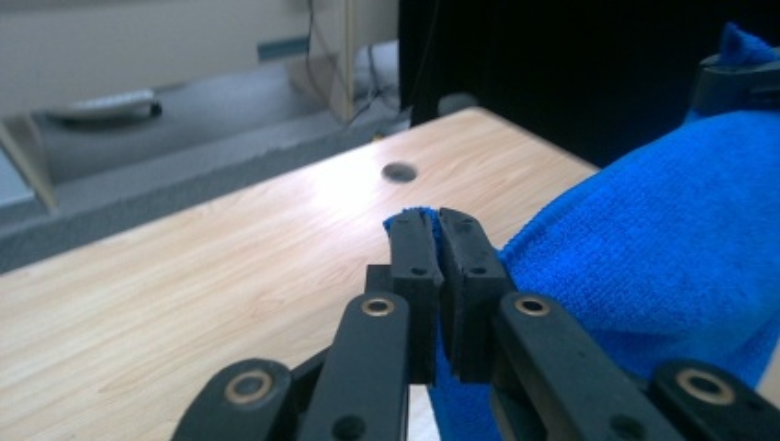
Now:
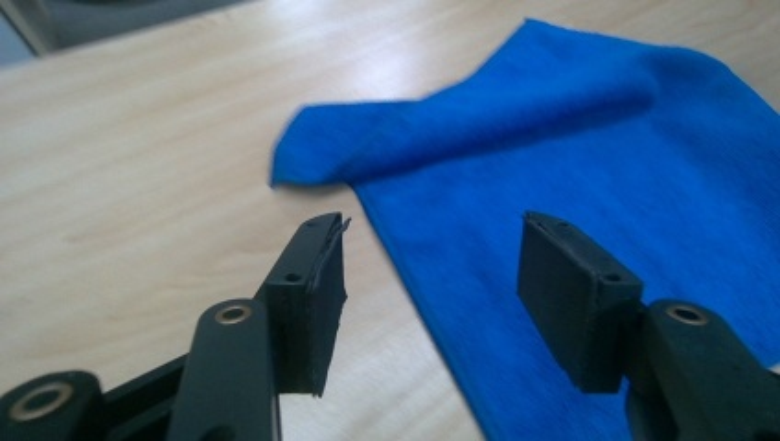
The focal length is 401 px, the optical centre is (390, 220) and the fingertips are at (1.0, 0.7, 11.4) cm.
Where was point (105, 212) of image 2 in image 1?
[125, 368]
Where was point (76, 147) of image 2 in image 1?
[103, 319]
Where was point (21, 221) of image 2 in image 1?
[67, 378]
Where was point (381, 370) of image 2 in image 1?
out of view
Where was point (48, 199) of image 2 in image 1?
[85, 361]
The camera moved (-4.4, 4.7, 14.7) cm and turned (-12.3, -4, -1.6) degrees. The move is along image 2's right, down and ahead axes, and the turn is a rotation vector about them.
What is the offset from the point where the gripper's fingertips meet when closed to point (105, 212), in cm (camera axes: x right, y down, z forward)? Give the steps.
Same point in image 1: (125, 368)
Lens distortion: small
Corrected for the turn = (125, 368) rotated by (12.3, 4, 1.6) degrees = (173, 266)
Parallax in x = 173 - 105 = 68 px
Pixels from centre = 173 - 390 = -217 px
Depth = (focal length × move right - pixels from centre × move ahead) / parallax = (401 × (-4.4) - (-217) × 14.7) / 68 = (-1764.4 - (-3189.9)) / 68 = 1425.5 / 68 = 21.0 cm
Right of the camera ≈ -15.1 cm
Down from the camera ≈ -0.4 cm
From the fingertips = (right, down, depth) - fingertips = (-15.1, -0.4, 21.0) - (1.0, 0.7, 11.4) = (-16.1, -1.1, 9.6) cm
Between the fingers? no
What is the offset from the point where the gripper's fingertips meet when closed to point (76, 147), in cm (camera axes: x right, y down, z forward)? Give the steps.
Same point in image 1: (103, 319)
Lens distortion: small
Corrected for the turn = (103, 319) rotated by (12.3, 4, 1.6) degrees = (149, 222)
Parallax in y = 222 - 147 = 75 px
Pixels from centre = 222 - 220 = 2 px
Depth = (focal length × move down - pixels from centre × move ahead) / parallax = (401 × 4.7 - 2 × 14.7) / 75 = (1884.7 - 29.4) / 75 = 1855.3 / 75 = 24.7 cm
Right of the camera ≈ -19.6 cm
Down from the camera ≈ -4.5 cm
From the fingertips = (right, down, depth) - fingertips = (-19.6, -4.5, 24.7) - (1.0, 0.7, 11.4) = (-20.6, -5.2, 13.3) cm
Between the fingers? no
